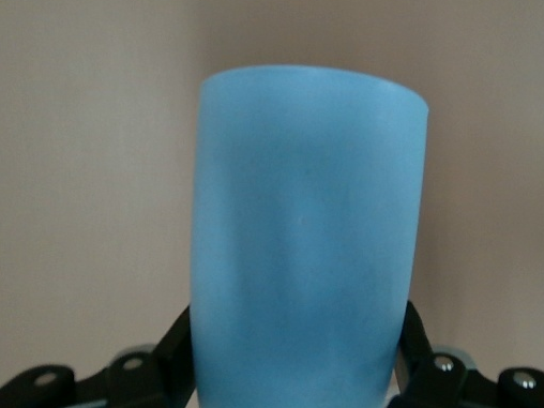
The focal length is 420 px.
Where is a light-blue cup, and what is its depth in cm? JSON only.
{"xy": [311, 152], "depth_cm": 12.8}
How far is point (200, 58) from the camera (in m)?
0.35
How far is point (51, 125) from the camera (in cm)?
32.8
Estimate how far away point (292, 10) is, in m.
0.37
